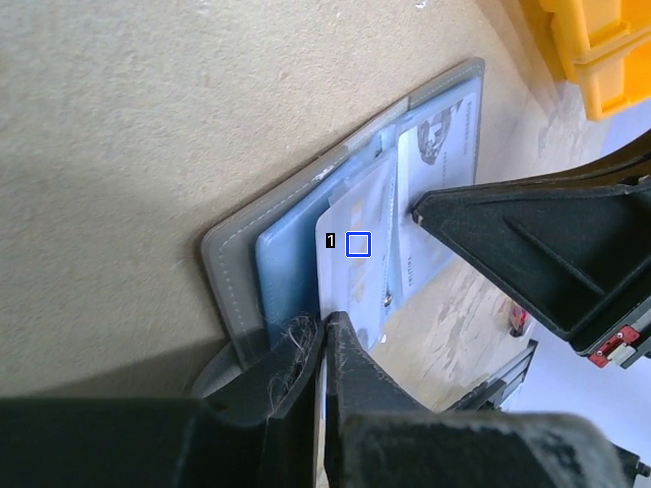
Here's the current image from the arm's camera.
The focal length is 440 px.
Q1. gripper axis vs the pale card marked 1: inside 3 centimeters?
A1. yes

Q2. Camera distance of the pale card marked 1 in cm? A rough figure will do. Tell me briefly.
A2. The depth of the pale card marked 1 is 15 centimeters.

